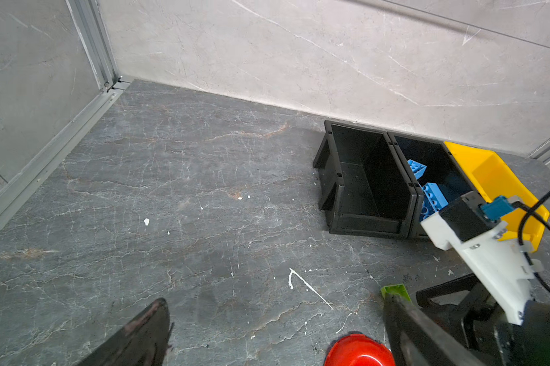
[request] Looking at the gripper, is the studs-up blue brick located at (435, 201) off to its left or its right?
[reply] right
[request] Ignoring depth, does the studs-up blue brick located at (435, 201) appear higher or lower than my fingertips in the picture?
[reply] higher
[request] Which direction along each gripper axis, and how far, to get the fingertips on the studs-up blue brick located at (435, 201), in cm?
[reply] right 27.8 cm; down 10.8 cm; forward 27.4 cm
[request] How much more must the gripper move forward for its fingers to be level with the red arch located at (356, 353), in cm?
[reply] 7.7 cm
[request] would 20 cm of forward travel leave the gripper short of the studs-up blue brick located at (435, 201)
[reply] yes
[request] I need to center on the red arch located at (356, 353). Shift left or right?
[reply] right
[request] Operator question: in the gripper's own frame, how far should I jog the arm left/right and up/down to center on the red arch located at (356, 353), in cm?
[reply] right 8.4 cm; down 17.1 cm
